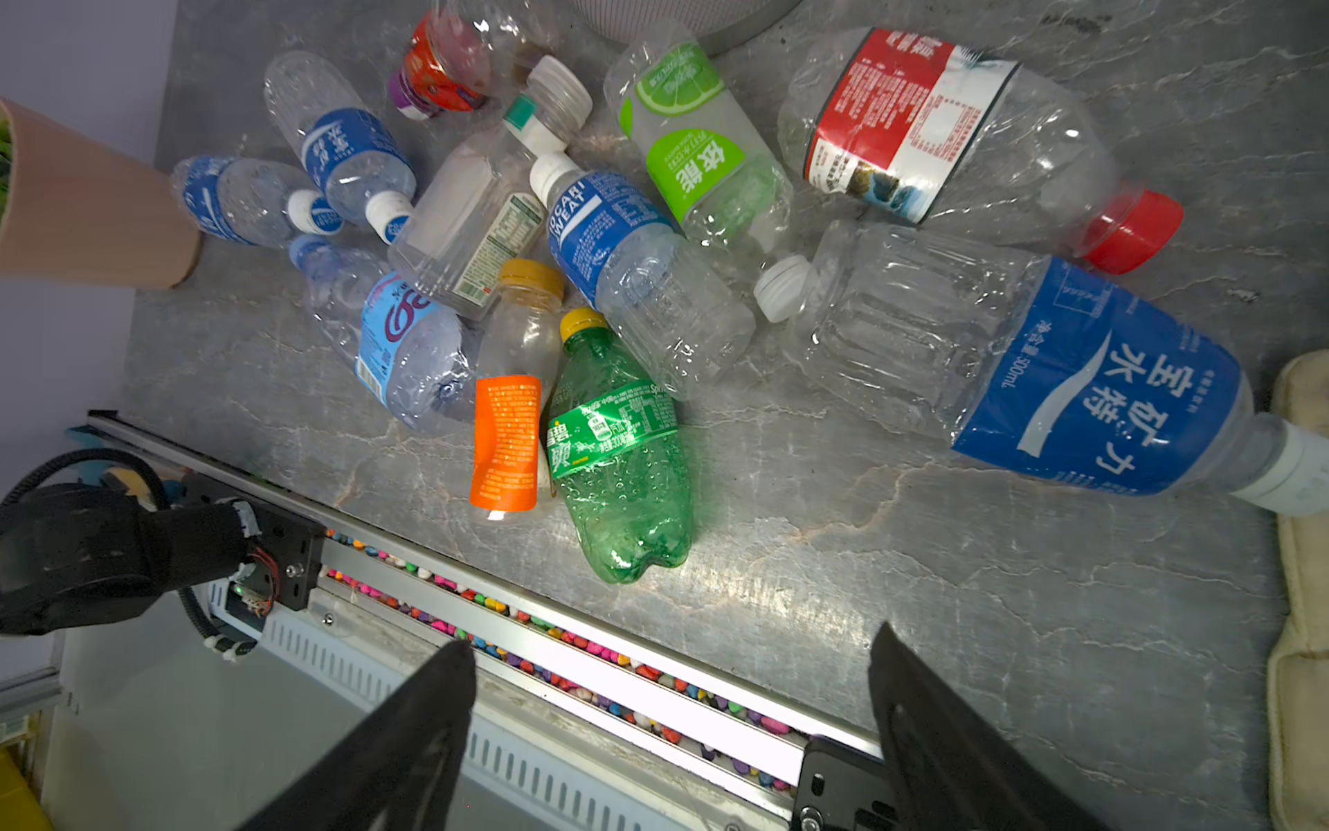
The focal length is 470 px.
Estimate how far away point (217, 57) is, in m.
0.490
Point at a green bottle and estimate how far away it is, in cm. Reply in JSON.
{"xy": [616, 451], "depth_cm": 26.2}
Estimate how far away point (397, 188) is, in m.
0.351
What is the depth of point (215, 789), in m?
0.434
